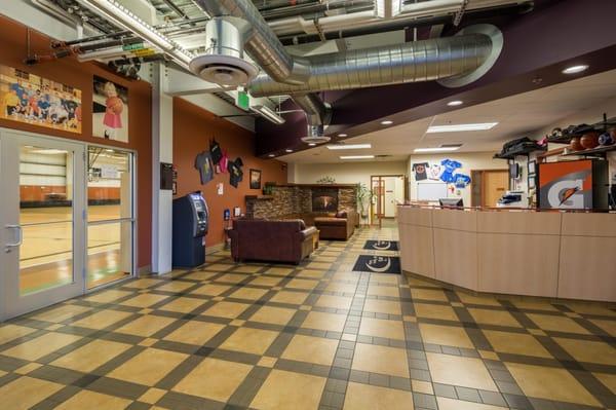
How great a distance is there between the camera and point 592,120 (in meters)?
4.86

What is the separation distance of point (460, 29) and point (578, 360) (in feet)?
11.2

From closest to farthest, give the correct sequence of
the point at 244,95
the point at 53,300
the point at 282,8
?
the point at 282,8
the point at 53,300
the point at 244,95

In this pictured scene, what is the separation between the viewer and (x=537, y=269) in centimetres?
384

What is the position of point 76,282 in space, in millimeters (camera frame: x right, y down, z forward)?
(-3054, 1016, 4055)

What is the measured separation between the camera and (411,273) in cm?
501

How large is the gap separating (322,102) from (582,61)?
3661 millimetres

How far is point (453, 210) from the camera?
4.29 m

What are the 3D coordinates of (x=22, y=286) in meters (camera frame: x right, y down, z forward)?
(-3.55, 1.01, 3.81)

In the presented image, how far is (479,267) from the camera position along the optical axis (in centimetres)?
404

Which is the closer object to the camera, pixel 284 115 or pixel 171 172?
pixel 171 172

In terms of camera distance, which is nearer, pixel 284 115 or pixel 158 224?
pixel 158 224

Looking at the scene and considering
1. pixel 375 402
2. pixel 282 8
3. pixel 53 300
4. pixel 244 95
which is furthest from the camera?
pixel 244 95

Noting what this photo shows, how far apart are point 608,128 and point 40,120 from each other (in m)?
7.33

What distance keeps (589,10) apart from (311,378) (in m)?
3.74

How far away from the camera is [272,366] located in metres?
2.43

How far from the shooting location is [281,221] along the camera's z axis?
5.75 m

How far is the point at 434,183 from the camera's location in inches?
412

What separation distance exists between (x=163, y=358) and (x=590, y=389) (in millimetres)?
3185

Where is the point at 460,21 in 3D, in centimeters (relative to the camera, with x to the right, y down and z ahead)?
(154, -186, 311)

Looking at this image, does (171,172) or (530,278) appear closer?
(530,278)

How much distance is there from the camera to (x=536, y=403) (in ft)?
6.56

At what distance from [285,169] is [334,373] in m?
10.5
